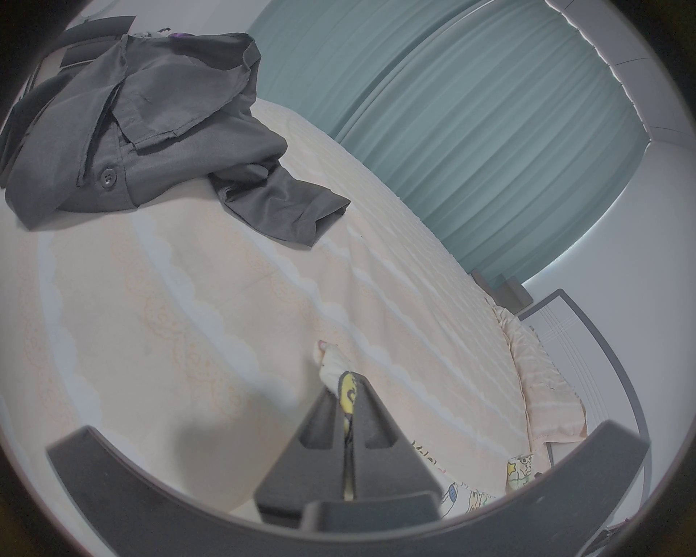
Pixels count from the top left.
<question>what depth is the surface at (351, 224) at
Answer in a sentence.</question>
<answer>I'd say 28.3 cm.</answer>
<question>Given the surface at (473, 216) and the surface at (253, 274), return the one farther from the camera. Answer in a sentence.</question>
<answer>The surface at (473, 216) is further away.</answer>
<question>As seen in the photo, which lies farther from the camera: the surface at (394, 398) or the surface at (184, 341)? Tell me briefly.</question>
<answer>Looks like the surface at (394, 398).</answer>
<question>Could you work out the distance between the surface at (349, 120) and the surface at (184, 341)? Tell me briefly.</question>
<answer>Around 145.1 cm, point to point.</answer>
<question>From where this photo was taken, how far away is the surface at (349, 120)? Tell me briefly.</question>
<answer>About 102.7 cm.</answer>
